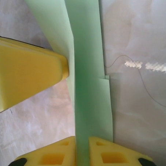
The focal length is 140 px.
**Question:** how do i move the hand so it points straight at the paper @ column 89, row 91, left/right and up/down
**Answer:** Go 0.4 centimeters to the right and 3.2 centimeters up.

